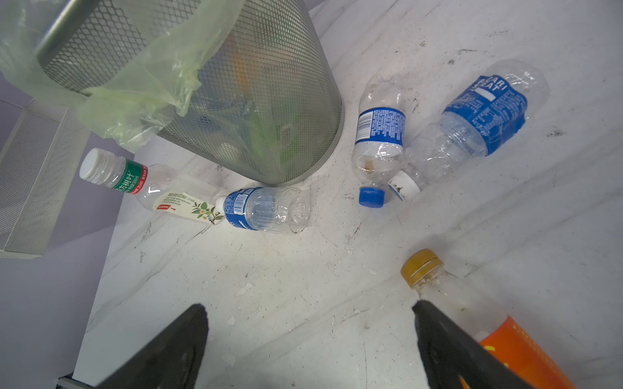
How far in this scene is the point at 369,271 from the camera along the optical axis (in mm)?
270

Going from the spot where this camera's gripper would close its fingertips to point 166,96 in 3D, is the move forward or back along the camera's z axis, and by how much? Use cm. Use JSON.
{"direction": "forward", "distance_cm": 5.1}

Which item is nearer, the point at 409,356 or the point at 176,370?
the point at 176,370

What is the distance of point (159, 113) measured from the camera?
0.519 feet

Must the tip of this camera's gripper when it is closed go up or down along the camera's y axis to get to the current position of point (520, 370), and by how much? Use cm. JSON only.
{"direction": "down", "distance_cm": 7.2}

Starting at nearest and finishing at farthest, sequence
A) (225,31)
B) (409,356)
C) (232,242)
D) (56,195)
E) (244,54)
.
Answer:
1. (225,31)
2. (244,54)
3. (409,356)
4. (232,242)
5. (56,195)

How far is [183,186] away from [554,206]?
1.483 ft

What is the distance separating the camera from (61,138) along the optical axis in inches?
18.78

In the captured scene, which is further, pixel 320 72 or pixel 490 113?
pixel 320 72

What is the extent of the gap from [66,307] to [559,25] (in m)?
1.035

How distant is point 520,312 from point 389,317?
0.117 metres

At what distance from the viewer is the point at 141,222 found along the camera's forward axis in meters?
0.560

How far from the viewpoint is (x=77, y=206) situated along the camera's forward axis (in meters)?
0.587

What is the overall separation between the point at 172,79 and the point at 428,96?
306mm

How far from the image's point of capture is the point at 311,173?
13.98 inches

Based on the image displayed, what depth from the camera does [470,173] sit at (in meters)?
0.252

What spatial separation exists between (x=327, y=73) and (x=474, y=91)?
0.550 ft

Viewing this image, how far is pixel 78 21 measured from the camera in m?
0.111

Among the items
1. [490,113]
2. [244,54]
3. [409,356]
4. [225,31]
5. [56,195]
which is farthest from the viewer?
[56,195]

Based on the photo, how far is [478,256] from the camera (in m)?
0.226

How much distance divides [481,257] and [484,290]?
3.0 centimetres

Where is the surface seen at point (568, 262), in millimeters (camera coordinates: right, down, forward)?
(233, 62, 196)

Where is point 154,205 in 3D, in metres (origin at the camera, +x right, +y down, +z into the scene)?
(-0.226, 0.023, 0.322)

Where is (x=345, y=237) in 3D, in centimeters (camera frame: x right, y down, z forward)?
(5.1, 6.3, 29.7)

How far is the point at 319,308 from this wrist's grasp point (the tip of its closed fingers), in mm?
213

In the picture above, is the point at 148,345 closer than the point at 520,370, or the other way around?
the point at 148,345

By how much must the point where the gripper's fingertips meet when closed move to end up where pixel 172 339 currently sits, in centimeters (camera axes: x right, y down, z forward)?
(-4.5, -0.2, -2.0)
